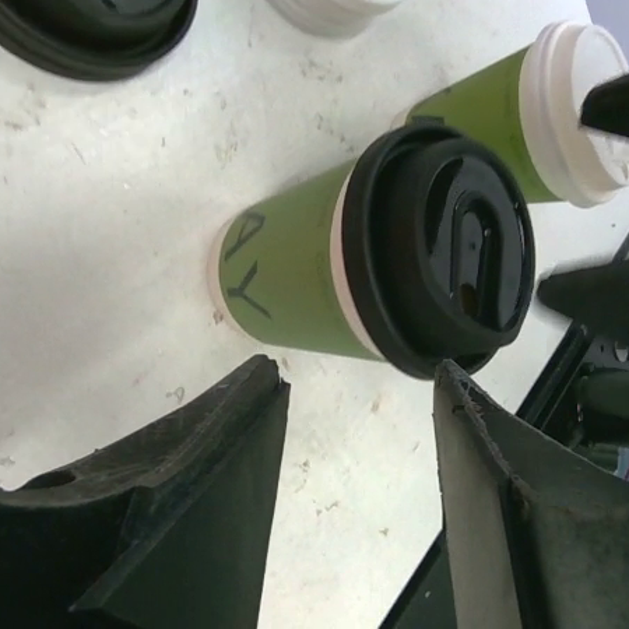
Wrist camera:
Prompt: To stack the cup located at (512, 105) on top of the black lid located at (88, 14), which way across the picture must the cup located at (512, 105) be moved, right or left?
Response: left

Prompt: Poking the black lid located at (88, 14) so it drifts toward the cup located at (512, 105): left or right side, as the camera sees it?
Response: left

